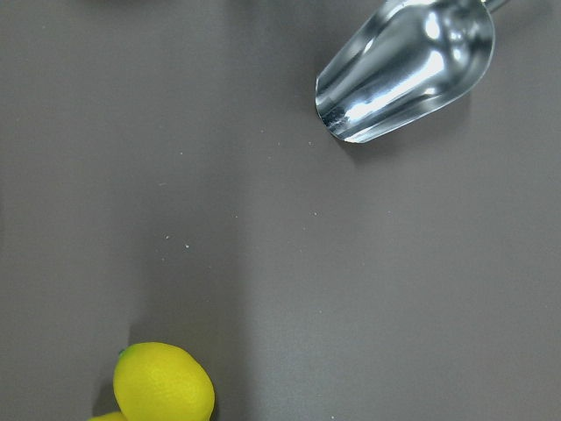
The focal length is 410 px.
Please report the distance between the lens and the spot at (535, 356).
35.3 centimetres
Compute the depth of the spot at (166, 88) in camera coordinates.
36.1 centimetres
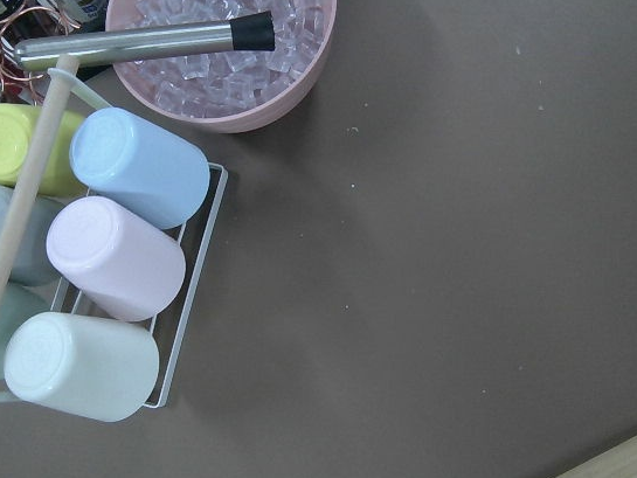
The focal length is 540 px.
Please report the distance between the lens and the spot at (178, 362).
49.3 centimetres
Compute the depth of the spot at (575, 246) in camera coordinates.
46.5 centimetres
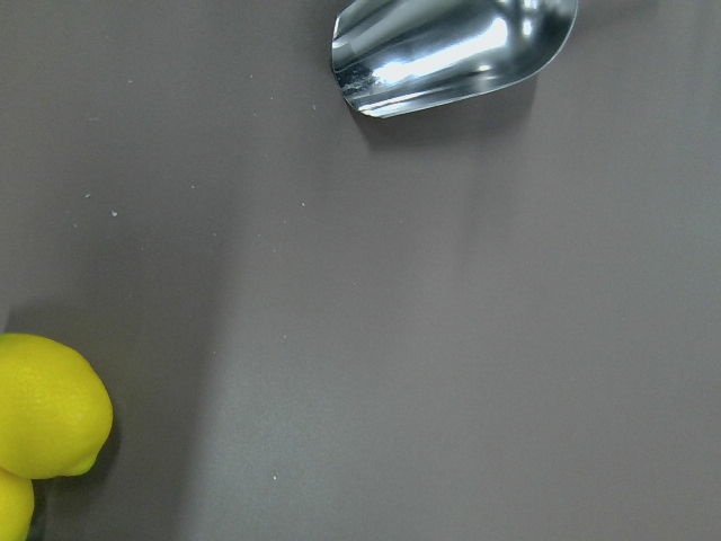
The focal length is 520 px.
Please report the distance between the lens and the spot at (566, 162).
34.8 centimetres
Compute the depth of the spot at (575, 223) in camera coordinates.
35.0 centimetres
